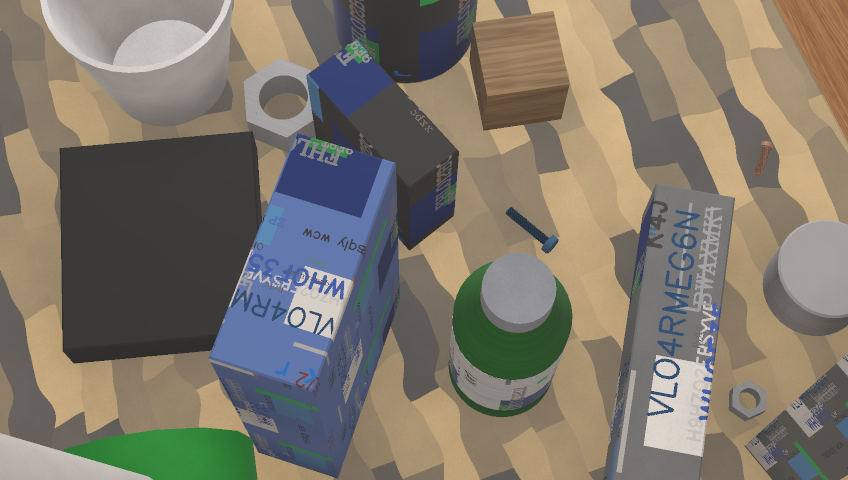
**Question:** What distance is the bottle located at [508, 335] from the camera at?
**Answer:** 0.58 m

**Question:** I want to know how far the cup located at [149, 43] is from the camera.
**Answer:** 0.73 m

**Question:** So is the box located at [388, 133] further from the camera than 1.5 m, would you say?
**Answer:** no

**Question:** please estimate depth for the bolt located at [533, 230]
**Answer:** 0.70 m

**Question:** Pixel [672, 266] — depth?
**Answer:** 0.65 m

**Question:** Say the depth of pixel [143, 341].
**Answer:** 0.66 m

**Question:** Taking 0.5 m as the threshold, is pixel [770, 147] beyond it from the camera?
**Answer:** yes

